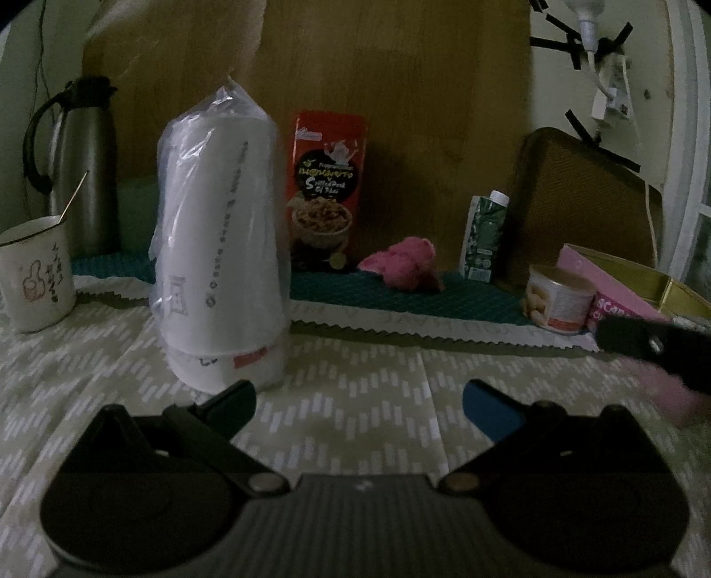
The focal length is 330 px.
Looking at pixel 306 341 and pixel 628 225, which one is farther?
pixel 628 225

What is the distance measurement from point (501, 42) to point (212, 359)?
0.53 meters

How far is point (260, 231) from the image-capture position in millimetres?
153

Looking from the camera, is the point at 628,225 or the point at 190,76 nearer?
the point at 190,76

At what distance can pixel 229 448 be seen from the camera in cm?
7.0

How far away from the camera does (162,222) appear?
0.14 meters

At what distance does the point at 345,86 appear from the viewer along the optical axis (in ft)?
1.22

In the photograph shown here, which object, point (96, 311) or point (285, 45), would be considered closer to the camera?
point (96, 311)

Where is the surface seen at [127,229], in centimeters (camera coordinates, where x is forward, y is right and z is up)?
(36.2, -32.6, 10.2)

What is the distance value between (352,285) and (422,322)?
3.64 inches

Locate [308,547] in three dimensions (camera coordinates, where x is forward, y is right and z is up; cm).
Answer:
(4.0, -0.8, -3.7)

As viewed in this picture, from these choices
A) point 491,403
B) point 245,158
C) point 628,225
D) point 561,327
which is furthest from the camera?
point 628,225

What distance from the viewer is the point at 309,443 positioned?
14.8 cm

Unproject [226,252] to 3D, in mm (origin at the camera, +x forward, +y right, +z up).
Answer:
(144, -64, 24)

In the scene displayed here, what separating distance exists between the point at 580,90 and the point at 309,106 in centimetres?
43.6

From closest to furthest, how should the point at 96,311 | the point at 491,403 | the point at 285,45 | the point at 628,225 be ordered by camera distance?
the point at 491,403, the point at 96,311, the point at 285,45, the point at 628,225

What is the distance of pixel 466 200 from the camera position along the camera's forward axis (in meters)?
0.44

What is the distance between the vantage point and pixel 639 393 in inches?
7.85

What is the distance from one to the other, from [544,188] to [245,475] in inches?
20.30

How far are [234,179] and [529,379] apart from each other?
22.7 centimetres

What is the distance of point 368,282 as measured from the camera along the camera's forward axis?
0.35 m

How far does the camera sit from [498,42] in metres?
0.34

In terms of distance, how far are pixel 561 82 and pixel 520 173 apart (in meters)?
0.19
